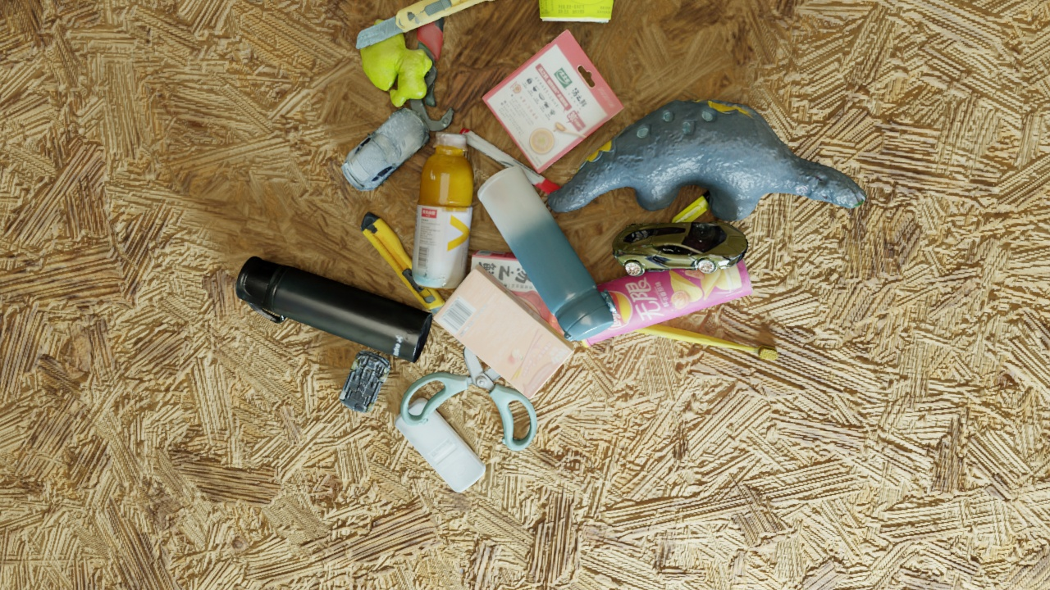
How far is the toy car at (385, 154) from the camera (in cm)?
92.5
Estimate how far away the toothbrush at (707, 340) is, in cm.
94.3
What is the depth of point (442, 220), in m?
0.886
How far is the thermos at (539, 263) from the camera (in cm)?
87.8
